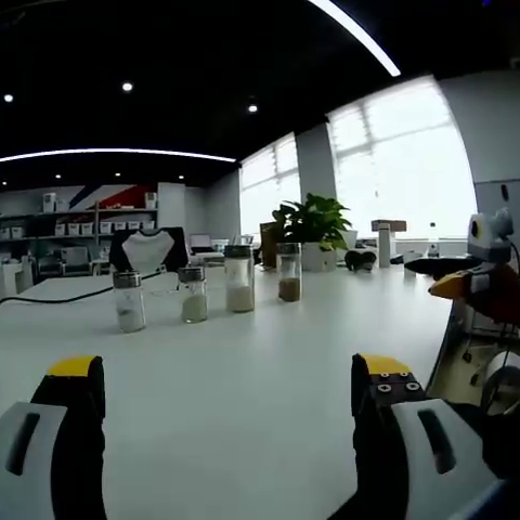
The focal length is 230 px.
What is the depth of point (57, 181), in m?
4.070
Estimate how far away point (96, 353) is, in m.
0.224
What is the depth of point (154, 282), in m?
0.804
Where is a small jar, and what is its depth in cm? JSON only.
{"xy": [127, 282], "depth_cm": 30.2}
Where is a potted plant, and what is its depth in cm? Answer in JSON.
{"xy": [314, 224], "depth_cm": 98.9}
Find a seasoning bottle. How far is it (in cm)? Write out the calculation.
Position in the image: (237, 255)
Edge pixels: (225, 278), (252, 277)
Apparent size = √((252 − 225)² + (278 − 277)²) = 27 px
Physical size ≈ 4.9 cm
Distance = focal length × physical size / apparent size = 230 × 4.9 / 27 = 41.7 cm
